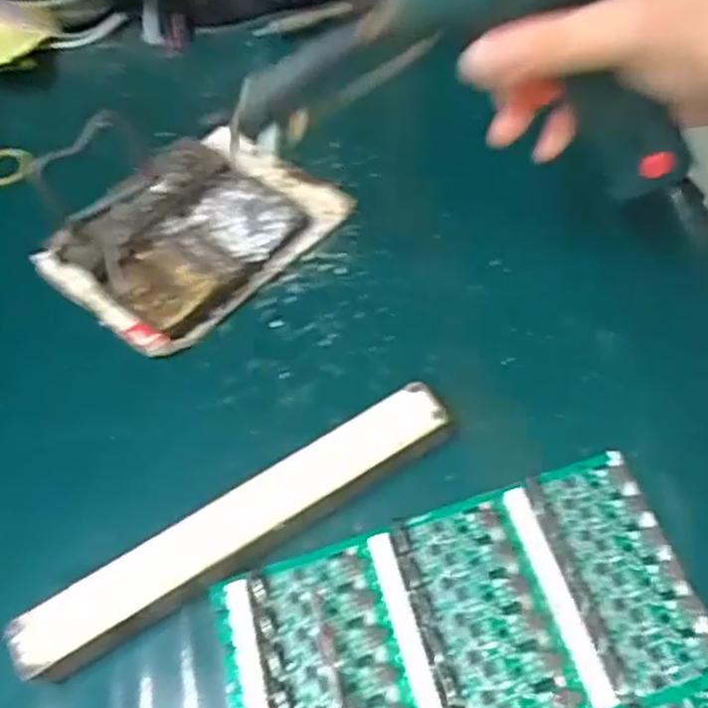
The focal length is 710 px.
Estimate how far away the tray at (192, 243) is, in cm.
40.8
